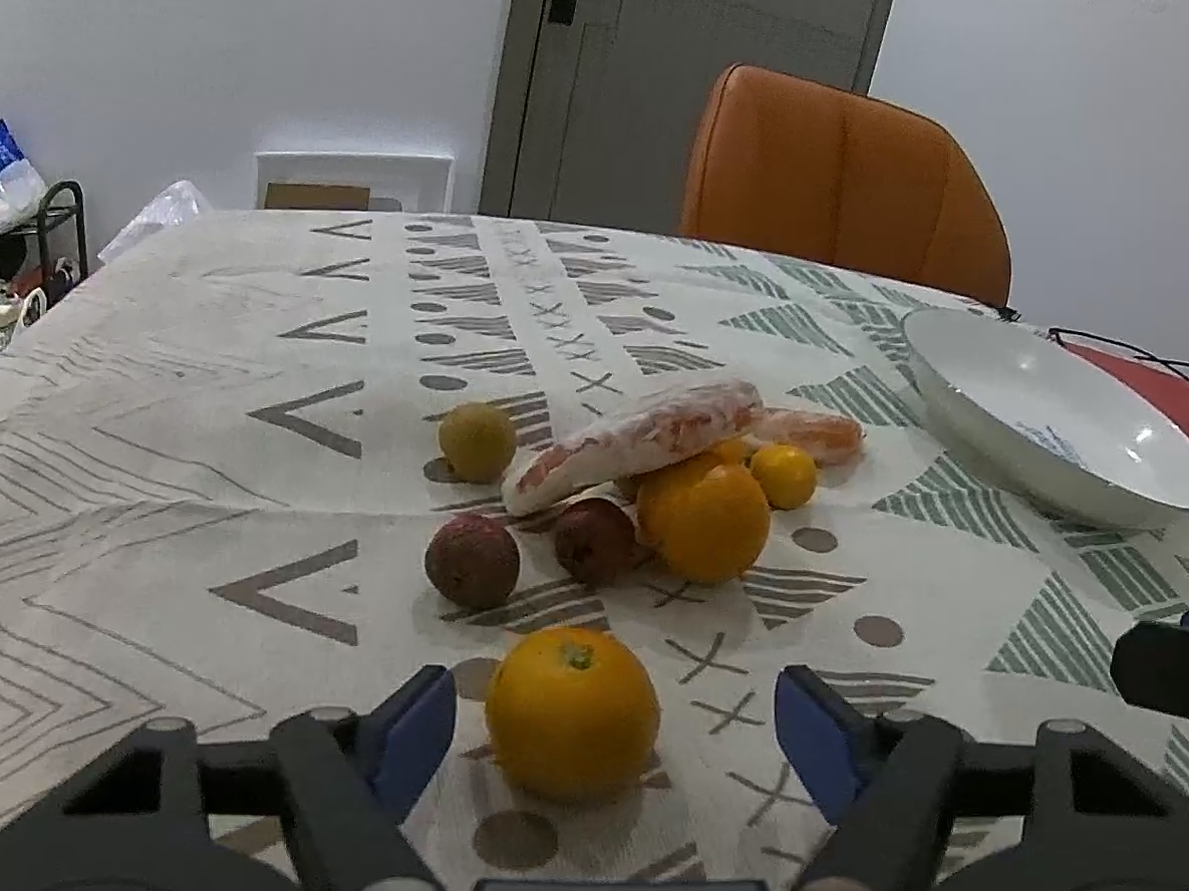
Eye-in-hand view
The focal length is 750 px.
Which lies at a shorter distance from the camera: the patterned tablecloth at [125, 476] or the lone orange? Answer: the lone orange
I'm curious how wide the lone orange is. Answer: 1.5 in
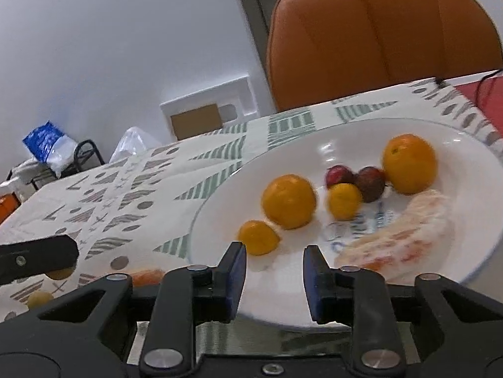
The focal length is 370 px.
I'm curious how wide the small orange is. Answer: 1.0 in
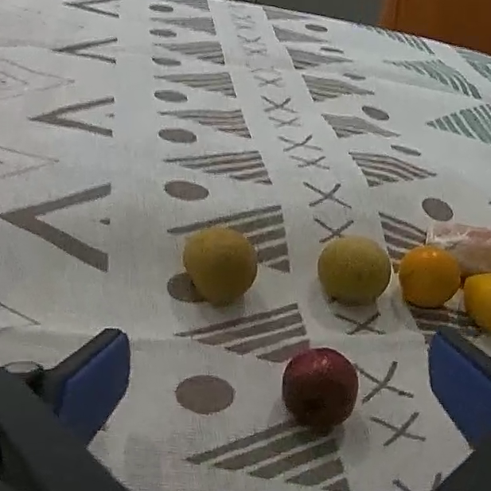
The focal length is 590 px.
I'm curious how wide the red fruit is. Answer: 0.9 in
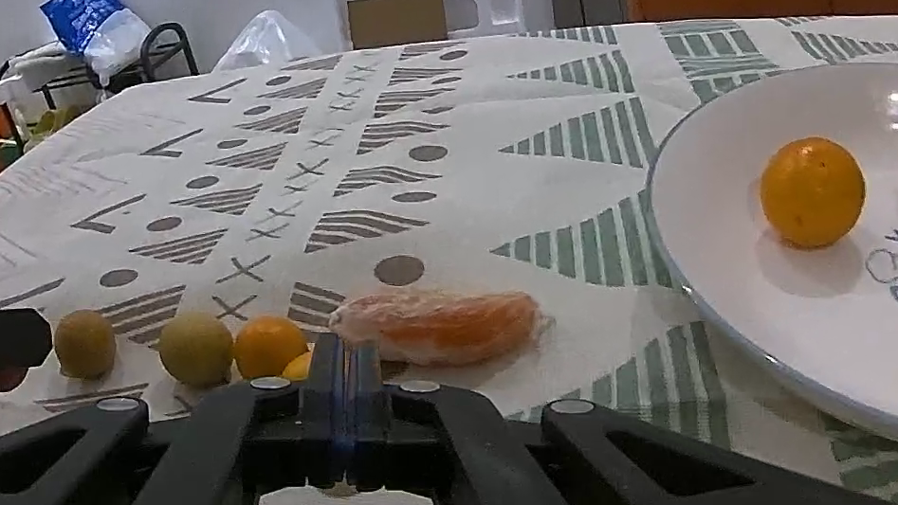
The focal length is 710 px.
I'm curious how wide the peeled segment is. Answer: 1.0 in
